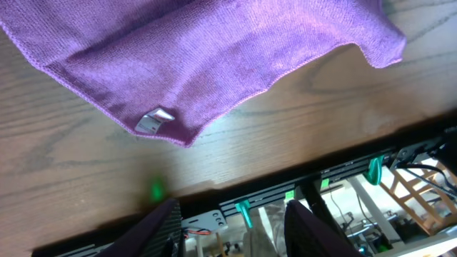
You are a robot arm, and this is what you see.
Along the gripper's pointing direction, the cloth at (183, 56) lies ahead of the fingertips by 12.3 cm.
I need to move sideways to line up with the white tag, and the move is 7.3 cm left.
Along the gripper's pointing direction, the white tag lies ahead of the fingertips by 14.0 cm.
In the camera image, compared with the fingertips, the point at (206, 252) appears lower.
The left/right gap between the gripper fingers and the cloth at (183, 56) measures 3.8 cm left.
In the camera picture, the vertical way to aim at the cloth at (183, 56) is up.
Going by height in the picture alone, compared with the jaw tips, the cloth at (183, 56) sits higher.
